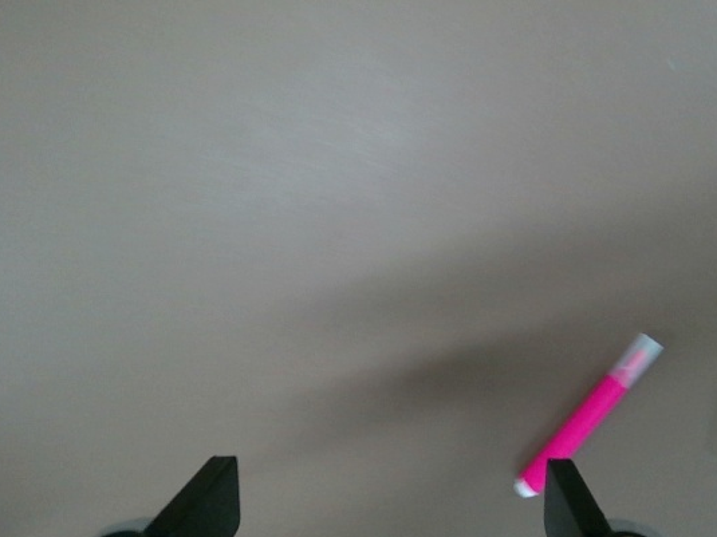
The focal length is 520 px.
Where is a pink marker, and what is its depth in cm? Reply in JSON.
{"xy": [590, 419], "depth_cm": 33.6}
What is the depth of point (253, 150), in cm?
31.2
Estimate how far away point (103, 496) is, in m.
0.34
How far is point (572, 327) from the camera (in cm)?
33.7
